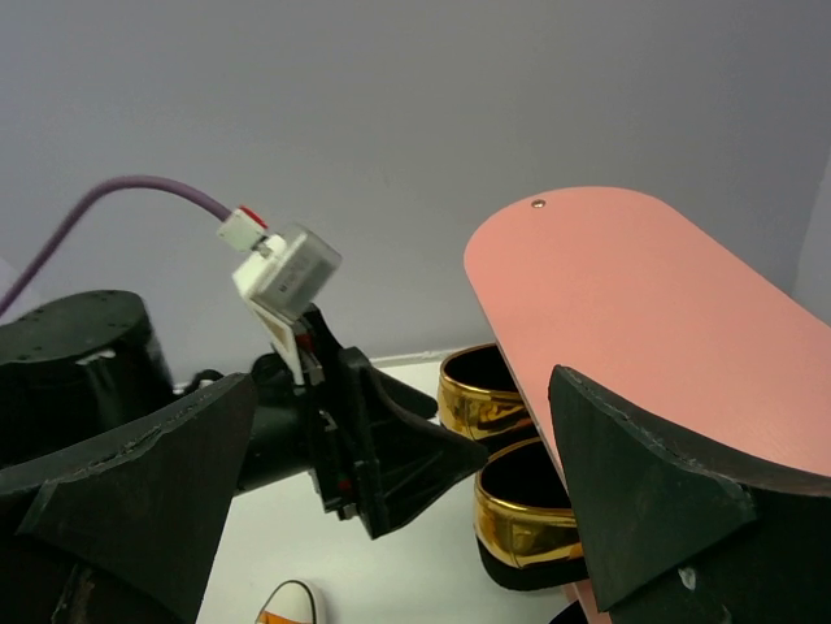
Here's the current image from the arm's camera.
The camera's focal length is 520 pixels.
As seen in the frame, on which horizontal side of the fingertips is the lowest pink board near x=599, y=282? right
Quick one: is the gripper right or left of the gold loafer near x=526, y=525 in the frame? left
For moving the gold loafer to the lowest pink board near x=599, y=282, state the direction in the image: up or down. up
